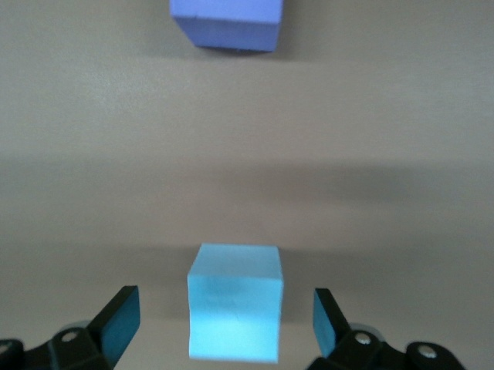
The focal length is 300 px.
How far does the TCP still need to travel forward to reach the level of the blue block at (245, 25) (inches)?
0.7 inches
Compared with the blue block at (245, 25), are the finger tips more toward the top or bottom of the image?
bottom
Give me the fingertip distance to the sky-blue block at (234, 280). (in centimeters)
2.9 centimeters
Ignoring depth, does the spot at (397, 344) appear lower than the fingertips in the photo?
yes
